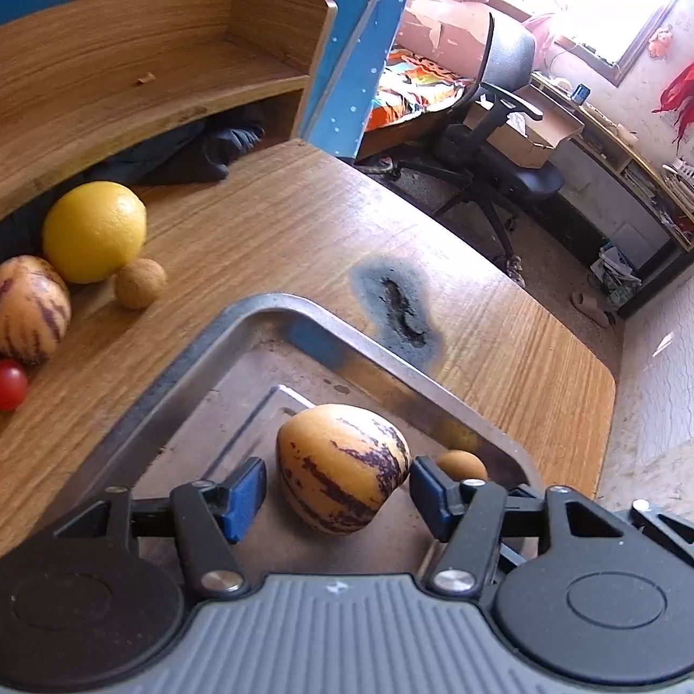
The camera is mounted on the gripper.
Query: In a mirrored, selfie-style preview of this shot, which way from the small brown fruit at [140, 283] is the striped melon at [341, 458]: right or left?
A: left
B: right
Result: A
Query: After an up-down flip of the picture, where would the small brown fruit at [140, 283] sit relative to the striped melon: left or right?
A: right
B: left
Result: B
